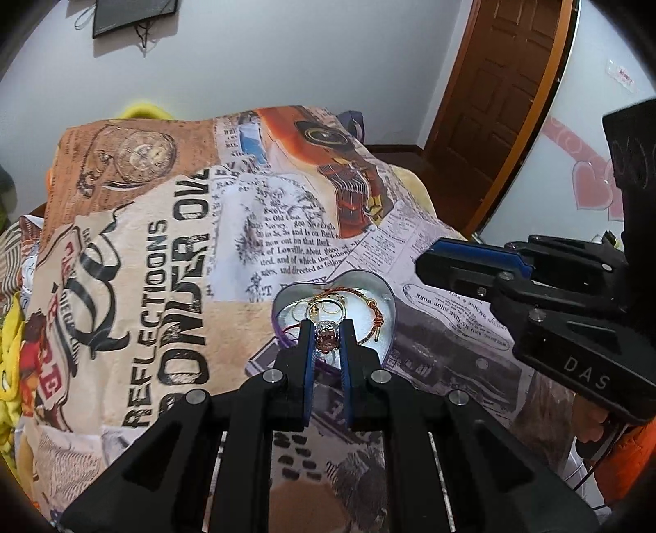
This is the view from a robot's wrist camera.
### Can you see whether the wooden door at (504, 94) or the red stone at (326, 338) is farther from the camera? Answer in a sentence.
Depth comparison of the wooden door at (504, 94) and the red stone at (326, 338): the farther is the wooden door.

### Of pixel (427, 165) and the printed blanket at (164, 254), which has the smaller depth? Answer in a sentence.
Comparing how far pixel (427, 165) and the printed blanket at (164, 254) are from the camera, the nearer is the printed blanket at (164, 254).

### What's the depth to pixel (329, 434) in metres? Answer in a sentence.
The image puts pixel (329, 434) at a depth of 0.148 m.

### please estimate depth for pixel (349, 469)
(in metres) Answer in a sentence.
In camera coordinates, pixel (349, 469) has a depth of 0.129 m.

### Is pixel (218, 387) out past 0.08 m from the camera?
Yep.

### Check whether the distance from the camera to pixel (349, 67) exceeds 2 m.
Nope.

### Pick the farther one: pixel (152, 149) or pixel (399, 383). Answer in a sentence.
Between pixel (152, 149) and pixel (399, 383), the greater distance from the camera belongs to pixel (152, 149).

